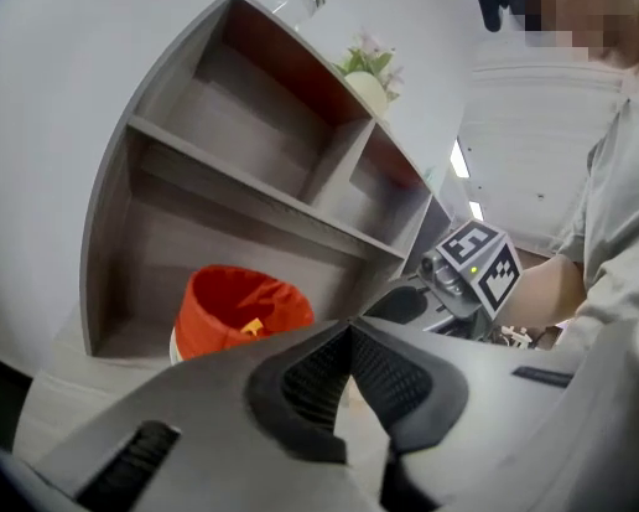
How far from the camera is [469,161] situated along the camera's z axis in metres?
1.98

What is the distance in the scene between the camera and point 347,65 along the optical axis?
10.48 inches

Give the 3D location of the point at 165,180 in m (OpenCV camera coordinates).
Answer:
(-0.265, -0.117, 0.255)

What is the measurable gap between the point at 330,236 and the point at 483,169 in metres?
2.99

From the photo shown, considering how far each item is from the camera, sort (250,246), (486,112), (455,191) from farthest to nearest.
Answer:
(455,191) → (486,112) → (250,246)

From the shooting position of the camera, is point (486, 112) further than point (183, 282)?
Yes

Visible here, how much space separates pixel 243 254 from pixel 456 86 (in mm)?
1204

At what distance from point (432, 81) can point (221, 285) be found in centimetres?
97.4

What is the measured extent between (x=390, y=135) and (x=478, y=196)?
3.71 metres

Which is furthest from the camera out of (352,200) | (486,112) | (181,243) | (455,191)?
(455,191)

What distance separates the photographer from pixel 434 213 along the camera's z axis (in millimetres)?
629

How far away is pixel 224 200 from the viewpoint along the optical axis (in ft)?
1.04

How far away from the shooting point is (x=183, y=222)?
0.30 m

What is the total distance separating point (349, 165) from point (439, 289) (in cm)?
23.9

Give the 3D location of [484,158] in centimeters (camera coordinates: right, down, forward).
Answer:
(220.7, -124.8, 172.6)

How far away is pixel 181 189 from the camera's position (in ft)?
0.91

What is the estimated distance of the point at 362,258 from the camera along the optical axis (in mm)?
589

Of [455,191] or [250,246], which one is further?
[455,191]

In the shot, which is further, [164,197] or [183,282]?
[183,282]

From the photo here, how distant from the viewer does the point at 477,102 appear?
1077 mm

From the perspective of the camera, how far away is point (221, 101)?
24.7 centimetres

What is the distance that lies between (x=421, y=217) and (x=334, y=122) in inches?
13.77

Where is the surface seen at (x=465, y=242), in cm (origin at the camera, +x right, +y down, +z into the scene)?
(15.3, -1.0, 16.5)
